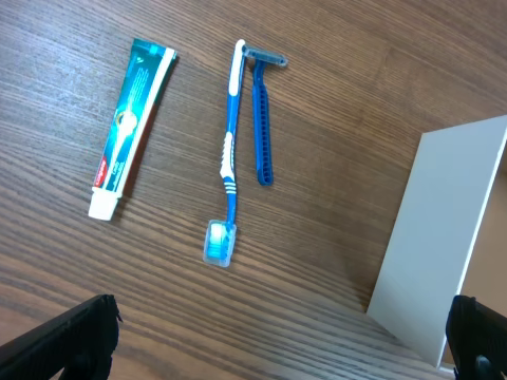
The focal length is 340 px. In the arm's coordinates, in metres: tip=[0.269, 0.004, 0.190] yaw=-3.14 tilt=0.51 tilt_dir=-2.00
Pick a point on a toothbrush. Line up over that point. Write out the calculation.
Toothbrush: at (222, 230)
Where the gripper would land: (229, 231)
Error right in the picture ≈ -0.006 m
Error up in the picture ≈ 0.001 m
Picture right, in the arm's axes = (cos(yaw), sin(yaw)) = (cos(-3.14), sin(-3.14)) = (-1.000, -0.002)
Picture up, in the arm's axes = (-sin(yaw), cos(yaw)) = (0.002, -1.000)
Move = error right × picture right + error up × picture up = -0.006 × (-1.000, -0.002) + 0.001 × (0.002, -1.000) = (0.006, -0.001) m
Goal = tip + move = (0.269, 0.004) + (0.006, -0.001) = (0.275, 0.003) m
Distance to move = √(0.006² + (-0.001)²) = 0.006 m
Lined up before moving (within 0.02 m)? 0.006 < 0.02, so yes
